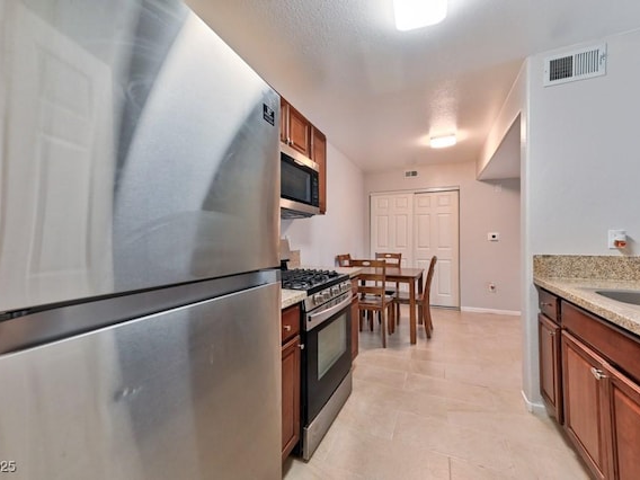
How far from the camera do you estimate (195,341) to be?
2.37 feet

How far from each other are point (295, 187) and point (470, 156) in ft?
12.0

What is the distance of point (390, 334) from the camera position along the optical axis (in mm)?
3623

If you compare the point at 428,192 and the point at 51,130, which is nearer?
the point at 51,130

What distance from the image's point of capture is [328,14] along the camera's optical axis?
1.58 metres

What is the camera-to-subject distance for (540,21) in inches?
66.7

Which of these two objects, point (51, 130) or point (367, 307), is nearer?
point (51, 130)

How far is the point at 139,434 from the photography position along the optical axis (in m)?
0.58

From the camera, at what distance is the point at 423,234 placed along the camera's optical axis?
512 centimetres

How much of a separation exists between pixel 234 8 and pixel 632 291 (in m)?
2.55

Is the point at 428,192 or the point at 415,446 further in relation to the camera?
the point at 428,192

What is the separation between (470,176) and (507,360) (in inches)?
119

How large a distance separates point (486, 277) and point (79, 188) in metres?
5.28

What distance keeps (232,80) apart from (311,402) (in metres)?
1.53

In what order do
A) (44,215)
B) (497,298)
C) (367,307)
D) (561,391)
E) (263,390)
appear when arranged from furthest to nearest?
(497,298)
(367,307)
(561,391)
(263,390)
(44,215)

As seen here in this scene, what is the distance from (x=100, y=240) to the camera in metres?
0.52

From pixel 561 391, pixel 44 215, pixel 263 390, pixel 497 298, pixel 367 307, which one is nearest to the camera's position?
pixel 44 215

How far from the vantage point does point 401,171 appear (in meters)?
5.24

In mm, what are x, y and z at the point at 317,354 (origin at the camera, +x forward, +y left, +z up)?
(1628, 18, -641)

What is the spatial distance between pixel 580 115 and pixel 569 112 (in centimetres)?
7

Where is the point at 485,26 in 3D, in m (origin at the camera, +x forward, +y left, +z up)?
(1.72, -0.96, 1.24)

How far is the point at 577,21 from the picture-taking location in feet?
5.61

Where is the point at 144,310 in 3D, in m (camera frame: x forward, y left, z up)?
(0.62, 0.38, -0.15)
